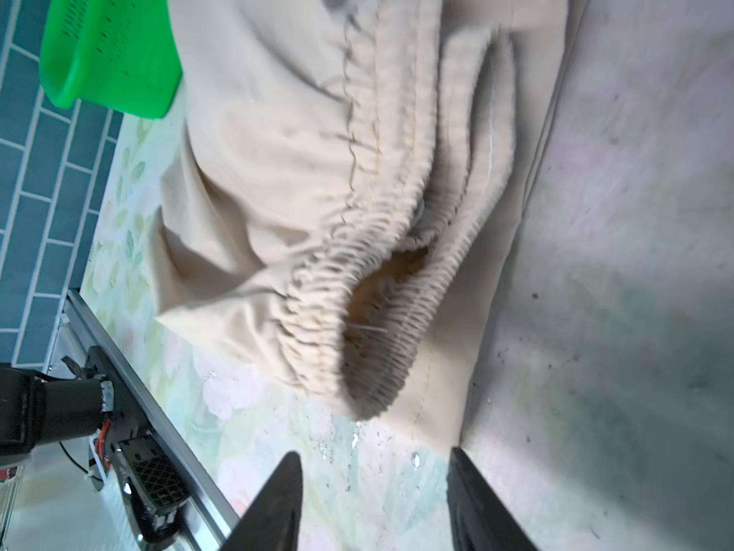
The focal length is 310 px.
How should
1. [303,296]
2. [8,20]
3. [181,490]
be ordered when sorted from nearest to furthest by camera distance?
1. [303,296]
2. [181,490]
3. [8,20]

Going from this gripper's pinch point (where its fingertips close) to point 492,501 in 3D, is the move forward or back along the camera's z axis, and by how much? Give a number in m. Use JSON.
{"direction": "back", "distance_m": 0.023}

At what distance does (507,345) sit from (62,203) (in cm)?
71.7

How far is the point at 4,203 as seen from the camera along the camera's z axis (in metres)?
0.49

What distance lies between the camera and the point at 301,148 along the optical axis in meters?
0.16

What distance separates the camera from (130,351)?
1.270 ft

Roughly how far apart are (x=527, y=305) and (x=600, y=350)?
0.101ft

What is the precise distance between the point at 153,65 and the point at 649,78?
470 mm

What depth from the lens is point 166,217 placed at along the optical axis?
219 mm

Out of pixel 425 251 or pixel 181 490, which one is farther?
pixel 181 490

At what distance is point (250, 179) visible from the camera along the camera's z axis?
186 millimetres

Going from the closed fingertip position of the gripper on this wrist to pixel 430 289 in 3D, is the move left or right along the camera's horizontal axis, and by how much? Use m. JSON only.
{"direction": "right", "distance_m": 0.025}

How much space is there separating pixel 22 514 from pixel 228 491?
675 mm

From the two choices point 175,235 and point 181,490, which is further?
point 181,490

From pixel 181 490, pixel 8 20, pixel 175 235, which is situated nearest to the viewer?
pixel 175 235

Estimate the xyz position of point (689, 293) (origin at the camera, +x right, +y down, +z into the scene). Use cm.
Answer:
(11.7, 0.6, 11.2)

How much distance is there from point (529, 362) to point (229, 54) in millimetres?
209

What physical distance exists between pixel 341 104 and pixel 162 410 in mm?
347

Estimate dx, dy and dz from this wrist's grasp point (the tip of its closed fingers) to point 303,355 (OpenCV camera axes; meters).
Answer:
(-0.021, -0.027, 0.013)

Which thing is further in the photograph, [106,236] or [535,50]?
[106,236]

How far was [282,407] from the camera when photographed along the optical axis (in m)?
0.22

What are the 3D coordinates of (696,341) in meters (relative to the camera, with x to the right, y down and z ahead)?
(0.117, 0.022, 0.109)

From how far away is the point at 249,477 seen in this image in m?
0.23

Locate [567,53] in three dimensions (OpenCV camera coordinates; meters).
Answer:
(0.093, -0.096, 0.145)

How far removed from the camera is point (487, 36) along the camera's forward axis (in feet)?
0.38

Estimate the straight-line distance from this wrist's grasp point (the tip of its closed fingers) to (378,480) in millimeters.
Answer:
94

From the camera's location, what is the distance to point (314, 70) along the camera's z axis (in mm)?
143
